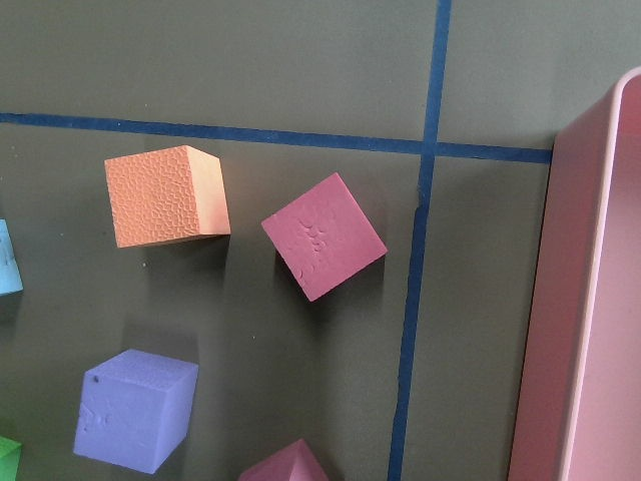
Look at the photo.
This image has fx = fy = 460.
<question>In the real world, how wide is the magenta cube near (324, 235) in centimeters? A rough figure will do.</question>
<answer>Best guess: 6 centimetres.</answer>
